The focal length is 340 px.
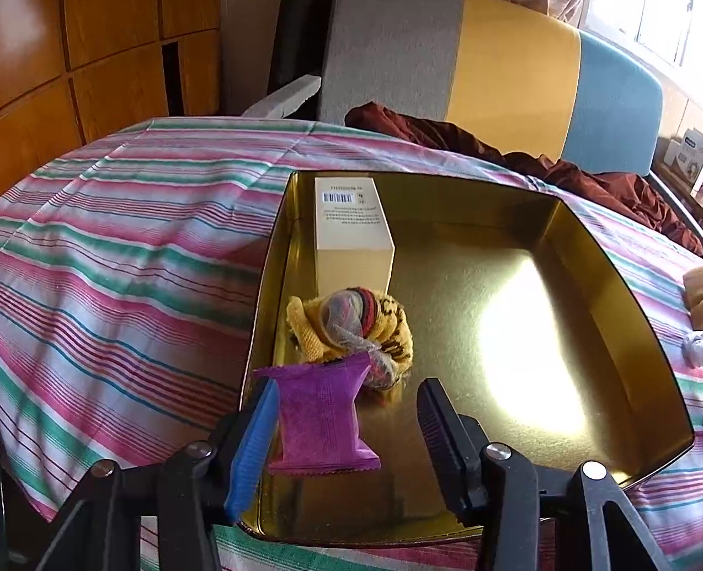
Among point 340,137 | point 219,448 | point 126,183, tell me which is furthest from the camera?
point 340,137

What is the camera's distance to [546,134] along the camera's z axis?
2.648 ft

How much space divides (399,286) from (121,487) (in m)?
0.229

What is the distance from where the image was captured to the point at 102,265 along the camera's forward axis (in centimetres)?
25.8

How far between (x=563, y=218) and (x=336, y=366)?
28.1 cm

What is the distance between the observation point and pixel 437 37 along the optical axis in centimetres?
73.8

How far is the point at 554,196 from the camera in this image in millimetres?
296

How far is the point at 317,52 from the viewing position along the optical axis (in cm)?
87.3

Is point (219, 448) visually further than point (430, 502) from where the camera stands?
No

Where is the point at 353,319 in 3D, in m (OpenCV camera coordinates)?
(0.001, 0.016, 0.165)

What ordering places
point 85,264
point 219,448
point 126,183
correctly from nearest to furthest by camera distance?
point 219,448, point 85,264, point 126,183

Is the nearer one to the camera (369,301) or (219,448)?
(219,448)

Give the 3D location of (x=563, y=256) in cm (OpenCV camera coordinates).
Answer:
(21.4, -3.1, 29.5)

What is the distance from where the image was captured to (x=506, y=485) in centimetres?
6.1

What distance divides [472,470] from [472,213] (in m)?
0.289

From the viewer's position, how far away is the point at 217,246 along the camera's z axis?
0.934 feet

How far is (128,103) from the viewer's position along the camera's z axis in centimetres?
69.8

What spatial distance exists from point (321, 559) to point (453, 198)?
0.997ft

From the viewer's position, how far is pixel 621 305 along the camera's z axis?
0.214 meters

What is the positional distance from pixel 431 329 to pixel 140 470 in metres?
0.202

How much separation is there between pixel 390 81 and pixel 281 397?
3.114 ft

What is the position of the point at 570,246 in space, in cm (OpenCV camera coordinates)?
(21.6, -4.0, 28.2)

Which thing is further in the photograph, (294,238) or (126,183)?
(126,183)
